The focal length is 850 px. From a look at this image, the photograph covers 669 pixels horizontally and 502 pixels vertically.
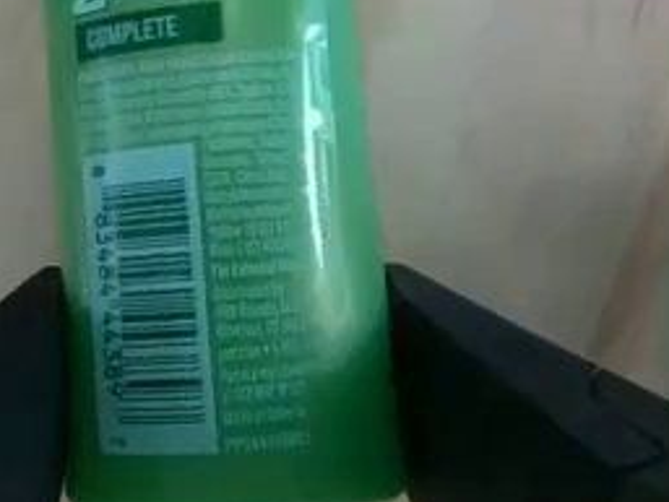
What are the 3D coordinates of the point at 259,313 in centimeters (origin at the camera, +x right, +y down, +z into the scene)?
(-0.8, 0.6, 8.6)

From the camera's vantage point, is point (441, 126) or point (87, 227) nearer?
point (87, 227)

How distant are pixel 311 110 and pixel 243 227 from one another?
0.56 inches

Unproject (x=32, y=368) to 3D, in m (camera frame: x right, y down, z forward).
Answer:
(-0.028, 0.011, 0.076)

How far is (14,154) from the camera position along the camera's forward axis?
0.108 meters

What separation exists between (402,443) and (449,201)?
32 millimetres

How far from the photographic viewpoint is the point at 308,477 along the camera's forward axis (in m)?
0.087

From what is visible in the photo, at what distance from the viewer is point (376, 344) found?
9.4 centimetres

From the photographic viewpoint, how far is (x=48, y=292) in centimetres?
9.3

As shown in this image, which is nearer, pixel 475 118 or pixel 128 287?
pixel 128 287

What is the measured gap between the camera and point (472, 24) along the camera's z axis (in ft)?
0.377

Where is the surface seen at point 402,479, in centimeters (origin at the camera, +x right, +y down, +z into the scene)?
(0.7, 2.4, 9.6)

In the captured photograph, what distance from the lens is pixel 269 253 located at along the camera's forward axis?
8.6cm

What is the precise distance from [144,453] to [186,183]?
0.090 ft

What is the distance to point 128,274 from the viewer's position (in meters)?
0.085

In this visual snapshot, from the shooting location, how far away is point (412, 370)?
0.101m

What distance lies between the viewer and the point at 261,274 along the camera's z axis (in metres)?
0.086

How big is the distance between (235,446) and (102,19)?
46mm

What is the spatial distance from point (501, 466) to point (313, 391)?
0.018 m
